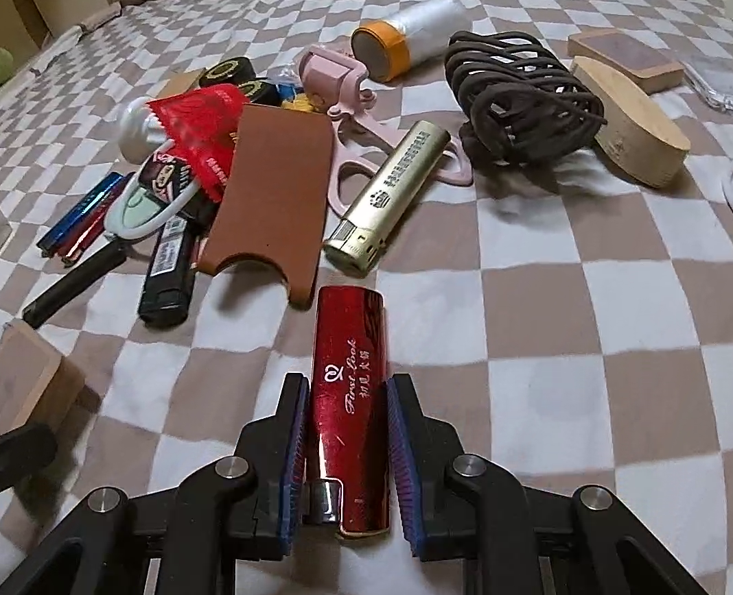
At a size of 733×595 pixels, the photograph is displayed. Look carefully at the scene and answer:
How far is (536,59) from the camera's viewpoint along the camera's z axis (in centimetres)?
16.2

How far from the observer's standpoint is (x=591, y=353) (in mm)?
124

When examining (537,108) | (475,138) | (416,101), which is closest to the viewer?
(537,108)

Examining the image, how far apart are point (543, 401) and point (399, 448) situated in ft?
0.17

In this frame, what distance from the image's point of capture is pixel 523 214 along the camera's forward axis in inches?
6.48

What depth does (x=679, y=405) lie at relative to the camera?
0.10m

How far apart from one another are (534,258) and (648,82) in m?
0.18

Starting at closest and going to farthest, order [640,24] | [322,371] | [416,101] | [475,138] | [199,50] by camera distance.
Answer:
[322,371], [475,138], [416,101], [640,24], [199,50]

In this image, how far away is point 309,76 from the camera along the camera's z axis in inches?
8.26

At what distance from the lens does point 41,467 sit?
11.6 cm

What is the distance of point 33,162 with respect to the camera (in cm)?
33.3

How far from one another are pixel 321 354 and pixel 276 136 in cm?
11.3

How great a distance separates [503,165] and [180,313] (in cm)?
16.0

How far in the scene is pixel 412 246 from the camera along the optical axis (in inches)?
6.55

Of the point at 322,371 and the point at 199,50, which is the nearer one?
the point at 322,371

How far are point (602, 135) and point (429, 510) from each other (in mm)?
176

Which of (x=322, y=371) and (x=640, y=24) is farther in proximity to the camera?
(x=640, y=24)

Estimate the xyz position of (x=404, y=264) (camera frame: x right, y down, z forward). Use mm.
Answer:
(15, -12, 162)

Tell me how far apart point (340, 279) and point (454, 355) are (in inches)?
2.15

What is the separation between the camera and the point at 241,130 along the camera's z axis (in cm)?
17.8

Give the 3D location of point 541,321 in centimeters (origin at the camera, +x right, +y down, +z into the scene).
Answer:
(6.0, 0.8, 13.5)

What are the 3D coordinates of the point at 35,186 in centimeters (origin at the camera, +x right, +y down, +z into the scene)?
(-31.0, -10.1, 29.8)

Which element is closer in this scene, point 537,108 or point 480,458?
point 480,458
